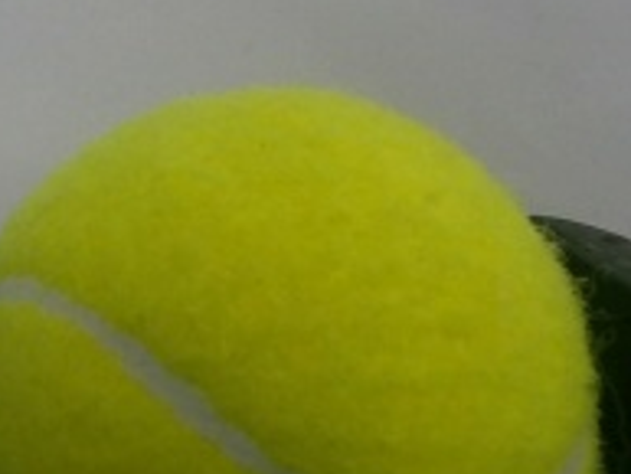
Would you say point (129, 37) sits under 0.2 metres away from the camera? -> yes
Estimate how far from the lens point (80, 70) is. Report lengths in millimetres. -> roughly 124 millimetres
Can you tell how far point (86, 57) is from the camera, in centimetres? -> roughly 12.5 centimetres
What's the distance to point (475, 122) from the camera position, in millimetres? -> roughly 131 millimetres
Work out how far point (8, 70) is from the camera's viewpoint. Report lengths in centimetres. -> roughly 12.2 centimetres
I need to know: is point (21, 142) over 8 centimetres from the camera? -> yes
